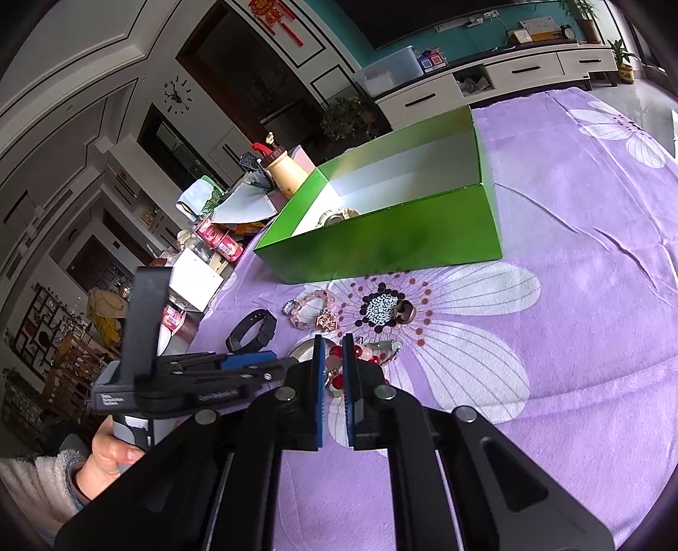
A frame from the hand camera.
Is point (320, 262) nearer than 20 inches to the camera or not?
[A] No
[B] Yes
[B] Yes

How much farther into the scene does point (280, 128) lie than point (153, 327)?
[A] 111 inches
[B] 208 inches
[A] 111 inches

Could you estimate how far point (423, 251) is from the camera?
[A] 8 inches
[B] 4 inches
[A] 8 inches

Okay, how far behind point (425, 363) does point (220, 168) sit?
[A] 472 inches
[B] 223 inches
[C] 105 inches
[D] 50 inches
[C] 105 inches

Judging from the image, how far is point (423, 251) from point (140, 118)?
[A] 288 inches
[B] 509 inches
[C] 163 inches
[C] 163 inches

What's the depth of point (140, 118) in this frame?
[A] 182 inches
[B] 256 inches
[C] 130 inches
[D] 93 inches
[D] 93 inches

